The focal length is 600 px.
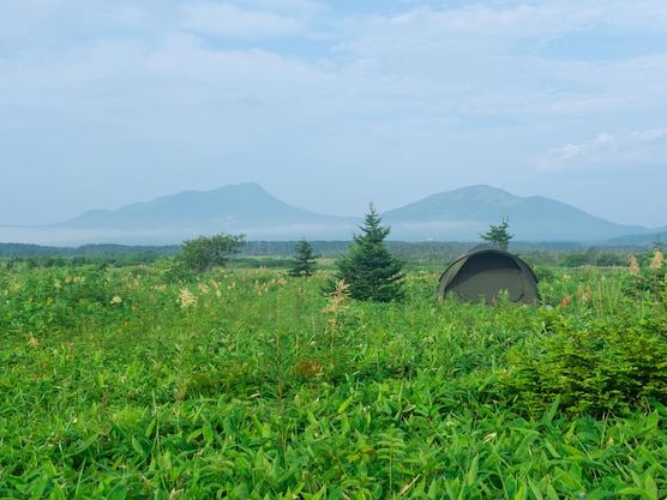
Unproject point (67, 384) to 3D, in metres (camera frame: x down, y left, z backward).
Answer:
(1.35, 2.67, -6.00)

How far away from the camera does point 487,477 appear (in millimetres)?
3375

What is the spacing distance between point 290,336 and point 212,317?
9.70 ft

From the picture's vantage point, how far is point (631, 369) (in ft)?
13.9

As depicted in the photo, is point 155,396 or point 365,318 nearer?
point 155,396

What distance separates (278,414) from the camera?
172 inches

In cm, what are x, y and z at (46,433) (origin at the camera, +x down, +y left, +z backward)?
(126, 198, -411)

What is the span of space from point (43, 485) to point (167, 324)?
7137 mm

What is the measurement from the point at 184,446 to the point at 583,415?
111 inches

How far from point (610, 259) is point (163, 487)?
49.4 metres

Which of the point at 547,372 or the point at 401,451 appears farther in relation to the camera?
the point at 547,372

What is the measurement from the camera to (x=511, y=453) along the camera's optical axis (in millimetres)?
3758

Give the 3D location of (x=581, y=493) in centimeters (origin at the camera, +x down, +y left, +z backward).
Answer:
(124, -126, -311)

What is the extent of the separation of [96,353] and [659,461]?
6.14 metres

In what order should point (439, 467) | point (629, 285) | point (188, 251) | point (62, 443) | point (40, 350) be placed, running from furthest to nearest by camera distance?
point (188, 251) → point (629, 285) → point (40, 350) → point (62, 443) → point (439, 467)

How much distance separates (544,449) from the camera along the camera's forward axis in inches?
150

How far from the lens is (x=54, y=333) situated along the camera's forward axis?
9.40m

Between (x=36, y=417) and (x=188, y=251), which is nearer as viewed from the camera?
(x=36, y=417)

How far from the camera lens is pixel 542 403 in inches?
174

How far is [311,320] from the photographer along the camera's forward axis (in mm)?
7616

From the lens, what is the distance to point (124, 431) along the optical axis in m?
4.09

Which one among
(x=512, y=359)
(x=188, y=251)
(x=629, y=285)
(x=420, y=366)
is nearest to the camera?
(x=512, y=359)

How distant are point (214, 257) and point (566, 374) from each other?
105 ft
